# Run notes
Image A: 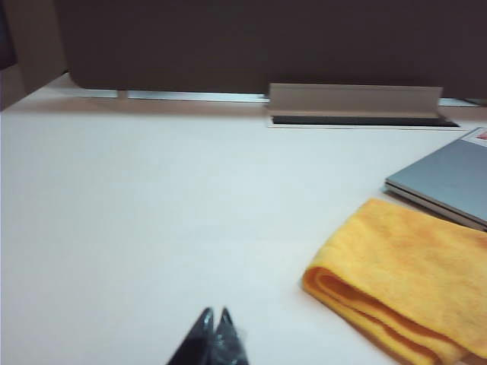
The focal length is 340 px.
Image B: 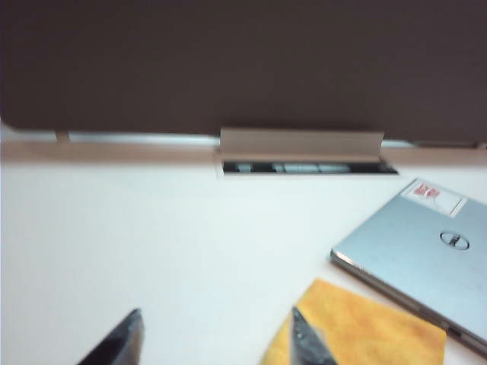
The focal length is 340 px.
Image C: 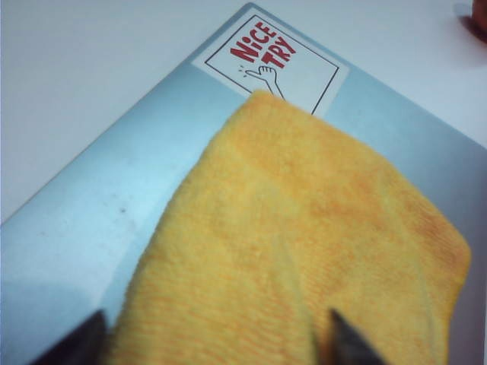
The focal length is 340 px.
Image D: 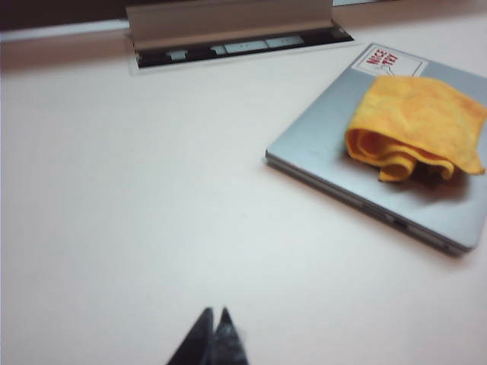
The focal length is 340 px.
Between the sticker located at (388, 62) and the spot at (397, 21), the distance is 204 mm.
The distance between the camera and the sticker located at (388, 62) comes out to 530 mm.
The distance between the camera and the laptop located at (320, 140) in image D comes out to 406 mm.
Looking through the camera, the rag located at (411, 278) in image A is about 304 mm away.
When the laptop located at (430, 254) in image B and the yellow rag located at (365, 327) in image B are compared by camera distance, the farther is the laptop.
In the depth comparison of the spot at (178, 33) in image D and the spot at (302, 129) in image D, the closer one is the spot at (302, 129) in image D.
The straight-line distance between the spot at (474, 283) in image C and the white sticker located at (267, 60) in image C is 192 mm.
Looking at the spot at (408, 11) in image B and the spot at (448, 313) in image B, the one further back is the spot at (408, 11) in image B.
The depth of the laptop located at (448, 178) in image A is 450 mm.
